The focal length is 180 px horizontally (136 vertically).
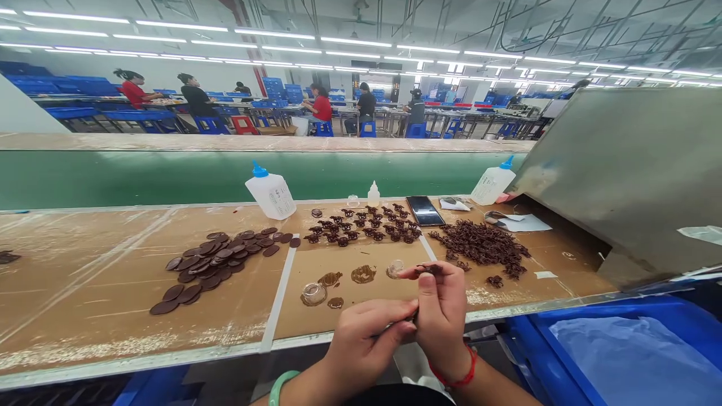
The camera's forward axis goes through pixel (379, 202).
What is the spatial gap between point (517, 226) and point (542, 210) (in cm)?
19.1

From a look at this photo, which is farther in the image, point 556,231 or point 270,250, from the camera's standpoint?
point 556,231

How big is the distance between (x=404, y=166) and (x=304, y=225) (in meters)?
0.620

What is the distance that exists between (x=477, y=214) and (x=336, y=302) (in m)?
0.475

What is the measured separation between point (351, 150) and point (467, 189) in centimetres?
69.7

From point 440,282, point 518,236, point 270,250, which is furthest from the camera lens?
point 518,236

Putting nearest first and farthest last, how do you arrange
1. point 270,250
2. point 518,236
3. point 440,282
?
point 440,282, point 270,250, point 518,236

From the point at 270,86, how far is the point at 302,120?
12.219 feet

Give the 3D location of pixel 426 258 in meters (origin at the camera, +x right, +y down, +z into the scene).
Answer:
(0.102, 0.161, 0.390)

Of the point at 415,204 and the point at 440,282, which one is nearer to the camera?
the point at 440,282

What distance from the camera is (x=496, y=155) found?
1168 millimetres

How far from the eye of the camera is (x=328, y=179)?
762 mm

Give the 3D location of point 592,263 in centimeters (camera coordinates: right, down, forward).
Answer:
(49.7, 18.8, 41.4)

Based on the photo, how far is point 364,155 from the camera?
98.5cm

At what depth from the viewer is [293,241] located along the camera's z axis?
0.419 metres

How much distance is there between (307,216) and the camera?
0.502 meters

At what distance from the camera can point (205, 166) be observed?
0.901m

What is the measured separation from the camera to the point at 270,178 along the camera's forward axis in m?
0.405

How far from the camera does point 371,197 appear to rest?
52.4 centimetres

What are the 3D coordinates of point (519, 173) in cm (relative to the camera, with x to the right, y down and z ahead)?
(44.4, -12.3, 56.5)

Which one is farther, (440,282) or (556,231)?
(556,231)

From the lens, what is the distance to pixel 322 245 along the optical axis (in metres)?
0.414

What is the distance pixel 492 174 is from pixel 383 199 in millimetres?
339
